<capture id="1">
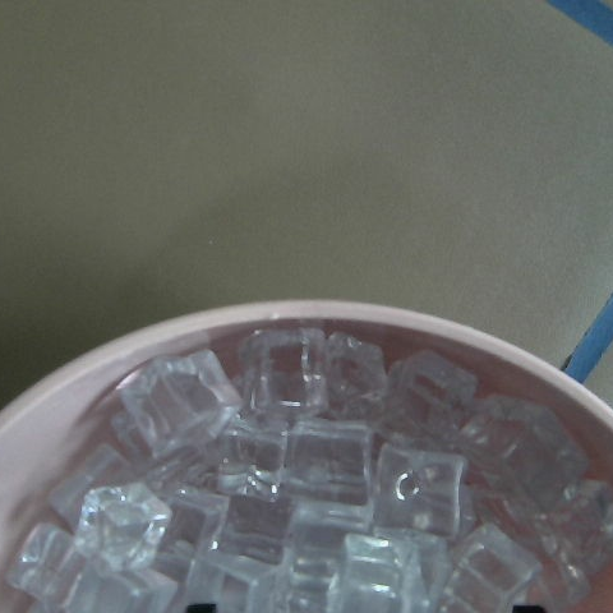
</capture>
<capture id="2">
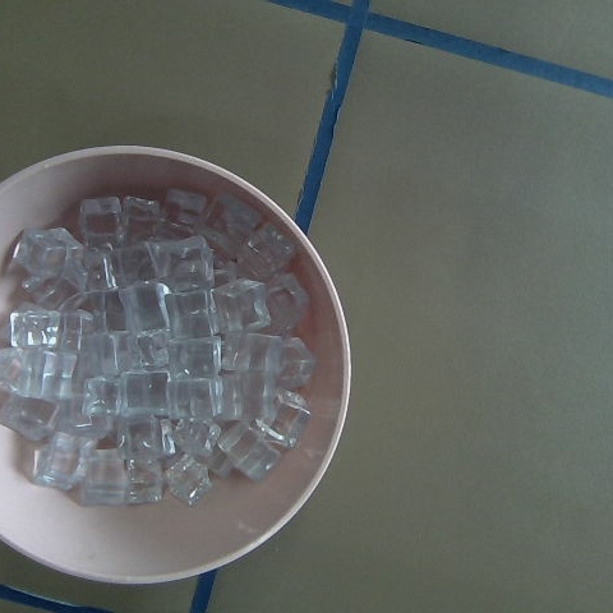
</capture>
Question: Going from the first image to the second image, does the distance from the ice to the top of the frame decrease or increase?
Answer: decrease

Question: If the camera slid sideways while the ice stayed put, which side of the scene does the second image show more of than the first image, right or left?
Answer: left

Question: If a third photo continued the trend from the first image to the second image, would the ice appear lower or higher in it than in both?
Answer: higher

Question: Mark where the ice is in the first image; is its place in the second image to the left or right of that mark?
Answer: right

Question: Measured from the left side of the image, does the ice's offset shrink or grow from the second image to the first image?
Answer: shrink

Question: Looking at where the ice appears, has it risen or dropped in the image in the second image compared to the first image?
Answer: risen

